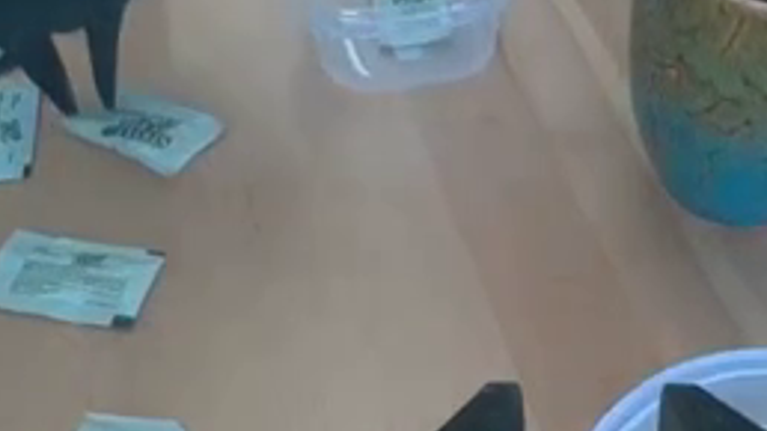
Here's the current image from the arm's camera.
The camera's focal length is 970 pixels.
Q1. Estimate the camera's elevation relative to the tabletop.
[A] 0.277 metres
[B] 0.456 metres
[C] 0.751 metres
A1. [A]

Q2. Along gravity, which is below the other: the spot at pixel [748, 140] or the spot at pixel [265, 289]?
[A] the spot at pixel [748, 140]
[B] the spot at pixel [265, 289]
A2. [B]

